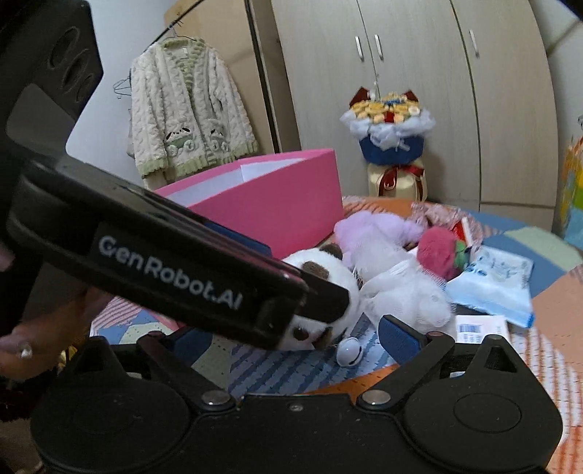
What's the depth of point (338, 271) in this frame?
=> 15.5 cm.
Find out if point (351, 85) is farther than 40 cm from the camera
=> yes
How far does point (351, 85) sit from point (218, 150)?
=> Just about 61.1 cm.
